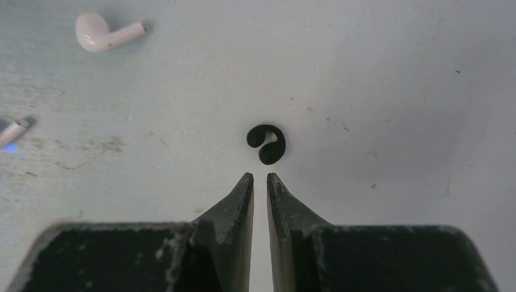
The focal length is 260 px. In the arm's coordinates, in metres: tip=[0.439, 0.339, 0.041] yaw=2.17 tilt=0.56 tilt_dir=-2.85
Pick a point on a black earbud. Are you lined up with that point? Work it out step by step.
Black earbud: at (273, 150)
Where the gripper would land: (250, 157)
Offset right in the picture ≈ 0.015 m
Offset up in the picture ≈ 0.004 m
Picture right, in the arm's axes = (cos(yaw), sin(yaw)) = (cos(2.17), sin(2.17)) = (-0.564, 0.826)
Picture up, in the arm's axes = (-sin(yaw), cos(yaw)) = (-0.826, -0.564)
Move = offset right × picture right + offset up × picture up = 0.015 × (-0.564, 0.826) + 0.004 × (-0.826, -0.564) = (-0.012, 0.010) m
Target = tip + move = (0.439, 0.339) + (-0.012, 0.010) = (0.427, 0.349) m
Length of the move = √((-0.012)² + 0.010²) = 0.016 m
Lined up (within 0.02 m)? 0.016 < 0.02, so yes
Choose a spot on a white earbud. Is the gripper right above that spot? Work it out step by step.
White earbud: at (97, 39)
Where the gripper would land: (250, 157)
Offset right in the picture ≈ -0.077 m
Offset up in the picture ≈ 0.074 m
Picture right, in the arm's axes = (cos(yaw), sin(yaw)) = (cos(2.17), sin(2.17)) = (-0.564, 0.826)
Picture up, in the arm's axes = (-sin(yaw), cos(yaw)) = (-0.826, -0.564)
Move = offset right × picture right + offset up × picture up = -0.077 × (-0.564, 0.826) + 0.074 × (-0.826, -0.564) = (-0.018, -0.105) m
Target = tip + move = (0.439, 0.339) + (-0.018, -0.105) = (0.421, 0.234) m
Length of the move = √((-0.018)² + (-0.105)²) = 0.107 m
Lined up (within 0.02 m)? 0.107 ≥ 0.02, so no
